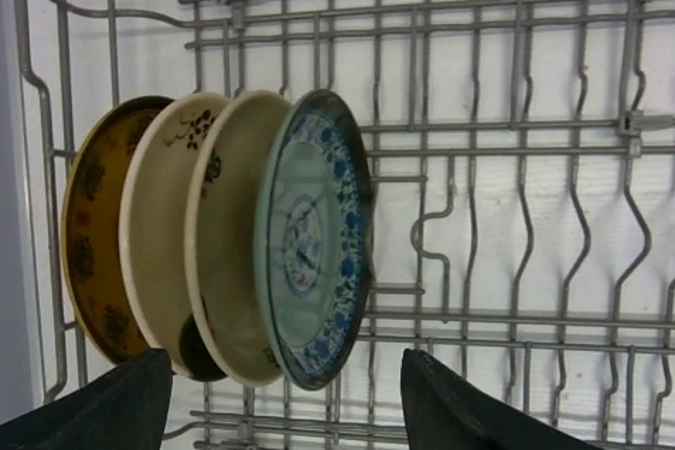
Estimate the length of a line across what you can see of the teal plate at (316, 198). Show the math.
True size ≈ 14.3 cm
Opposite edges: (310, 389), (315, 91)
Size in pixels = √((315 - 310)² + (389 - 91)²) = 298 px
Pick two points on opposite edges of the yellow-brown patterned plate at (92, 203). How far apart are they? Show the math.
True size ≈ 11.5 cm
Opposite edges: (98, 348), (122, 103)
Size in pixels = √((122 - 98)² + (348 - 103)²) = 246 px
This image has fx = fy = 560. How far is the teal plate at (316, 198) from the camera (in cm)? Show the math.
Depth = focal length × true size / size in pixels = 560 × 14.3 / 298 = 26.9 cm
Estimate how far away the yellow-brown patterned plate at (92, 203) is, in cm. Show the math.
Depth = focal length × true size / size in pixels = 560 × 11.5 / 246 = 26.2 cm
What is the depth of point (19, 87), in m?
0.39
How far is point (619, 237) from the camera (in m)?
0.32
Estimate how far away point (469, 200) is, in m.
0.33
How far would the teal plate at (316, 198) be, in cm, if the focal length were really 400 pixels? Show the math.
Depth = focal length × true size / size in pixels = 400 × 14.3 / 298 = 19.2 cm
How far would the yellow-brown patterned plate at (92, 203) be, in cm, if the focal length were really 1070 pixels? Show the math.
Depth = focal length × true size / size in pixels = 1070 × 11.5 / 246 = 50.0 cm
